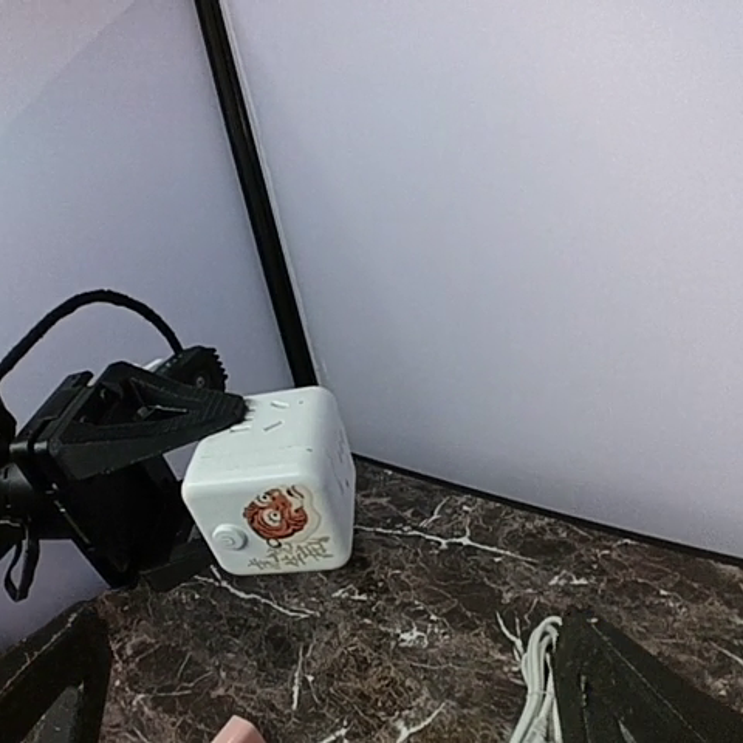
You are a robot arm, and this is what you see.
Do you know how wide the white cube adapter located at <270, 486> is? 6.9 cm.
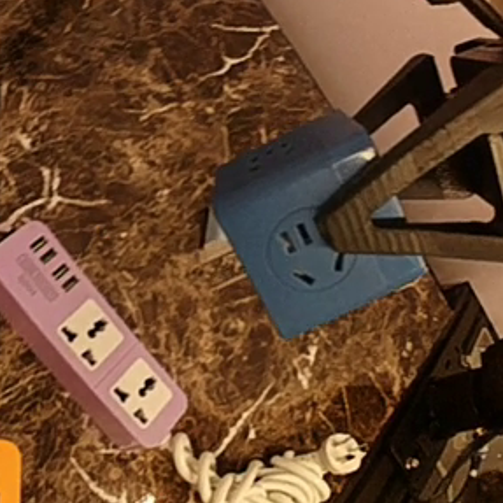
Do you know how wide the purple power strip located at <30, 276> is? 5.6 cm.
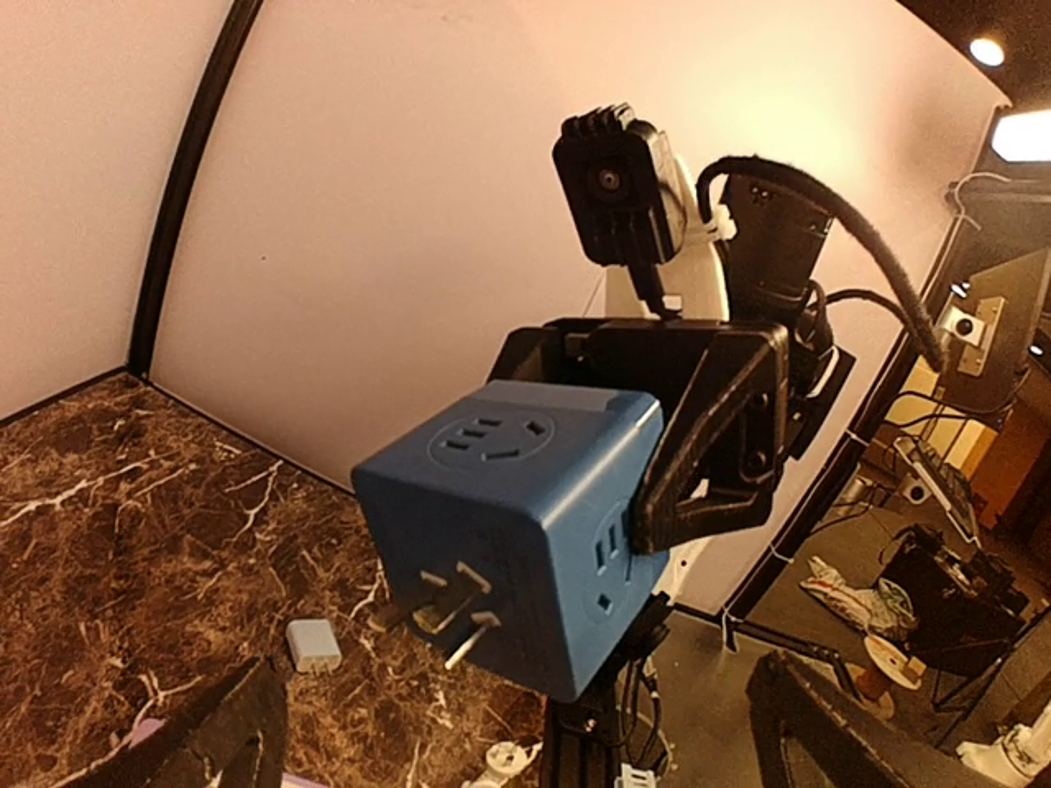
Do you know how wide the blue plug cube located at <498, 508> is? 6.2 cm.
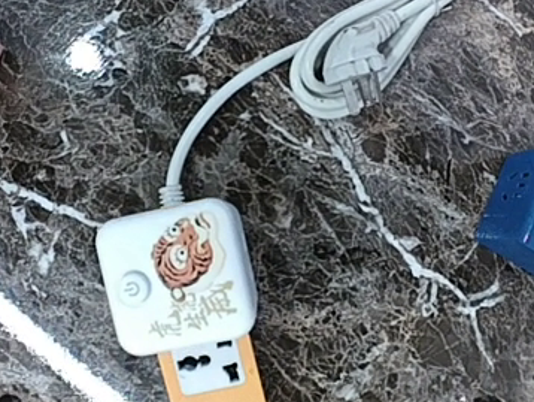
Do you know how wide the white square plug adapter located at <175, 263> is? 5.8 cm.
